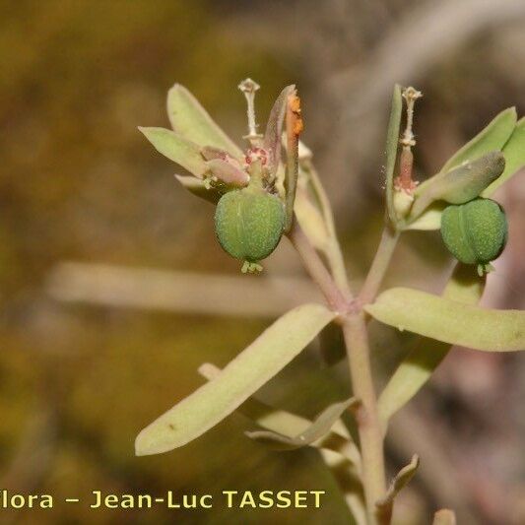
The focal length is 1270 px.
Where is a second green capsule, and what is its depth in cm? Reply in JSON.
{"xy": [475, 231], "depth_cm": 5.3}
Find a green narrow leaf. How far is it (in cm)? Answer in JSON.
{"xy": [235, 380], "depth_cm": 5.4}
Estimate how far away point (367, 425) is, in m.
0.057
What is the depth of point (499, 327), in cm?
5.4
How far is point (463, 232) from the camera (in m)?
0.053
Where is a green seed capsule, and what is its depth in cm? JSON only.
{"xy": [249, 225], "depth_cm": 5.1}
